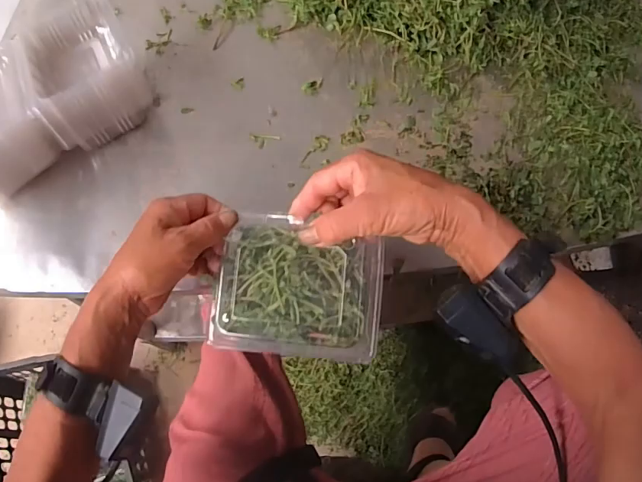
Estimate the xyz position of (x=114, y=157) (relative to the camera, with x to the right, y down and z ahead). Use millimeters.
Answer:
(-232, -90, 488)

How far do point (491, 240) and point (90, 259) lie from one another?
0.369 metres

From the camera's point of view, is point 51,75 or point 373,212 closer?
point 373,212

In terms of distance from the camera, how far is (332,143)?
0.491 m

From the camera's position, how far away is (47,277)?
0.429 m

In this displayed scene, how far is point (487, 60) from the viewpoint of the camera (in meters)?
0.539

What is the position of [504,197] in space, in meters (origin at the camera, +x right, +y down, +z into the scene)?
(0.188, -0.041, 0.455)

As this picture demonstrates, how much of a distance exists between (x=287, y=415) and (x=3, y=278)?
1.181ft

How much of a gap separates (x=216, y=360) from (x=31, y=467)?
288 millimetres

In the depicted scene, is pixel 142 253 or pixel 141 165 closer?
pixel 142 253

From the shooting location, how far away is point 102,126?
1.466 ft

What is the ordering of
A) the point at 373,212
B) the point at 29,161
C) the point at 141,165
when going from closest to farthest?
the point at 373,212 < the point at 29,161 < the point at 141,165

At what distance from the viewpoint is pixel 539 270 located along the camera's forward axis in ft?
1.003

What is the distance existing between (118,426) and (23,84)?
1.120ft

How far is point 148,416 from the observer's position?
1.054 metres

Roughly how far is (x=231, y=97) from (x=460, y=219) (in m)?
0.317

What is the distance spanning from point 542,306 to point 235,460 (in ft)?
1.146

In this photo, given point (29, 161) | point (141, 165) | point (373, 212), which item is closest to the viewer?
point (373, 212)

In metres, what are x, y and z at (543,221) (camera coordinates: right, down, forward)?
(0.232, -0.014, 0.452)

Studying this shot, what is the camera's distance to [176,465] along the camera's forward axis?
0.456m

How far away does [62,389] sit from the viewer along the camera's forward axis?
30.5 centimetres

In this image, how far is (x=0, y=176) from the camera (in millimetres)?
408
